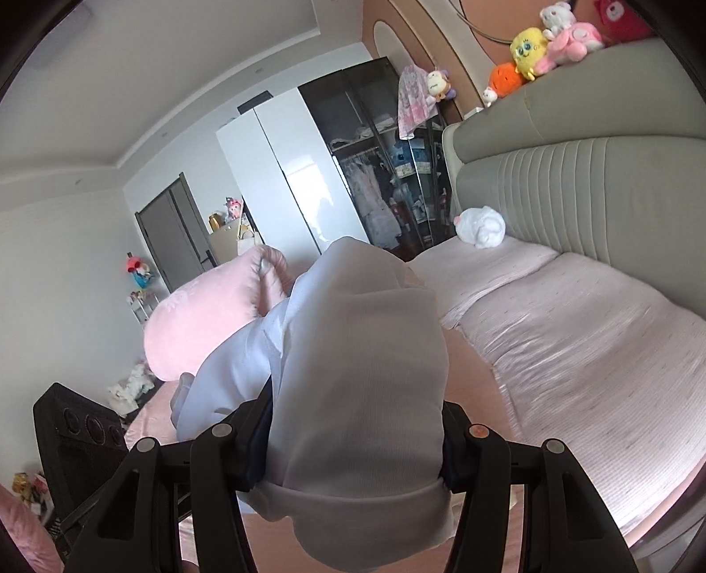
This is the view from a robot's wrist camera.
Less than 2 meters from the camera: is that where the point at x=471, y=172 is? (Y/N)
Y.
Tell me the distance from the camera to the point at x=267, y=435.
0.079 meters.
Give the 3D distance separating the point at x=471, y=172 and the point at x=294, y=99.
1.554 meters.
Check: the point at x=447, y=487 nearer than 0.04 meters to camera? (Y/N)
N.
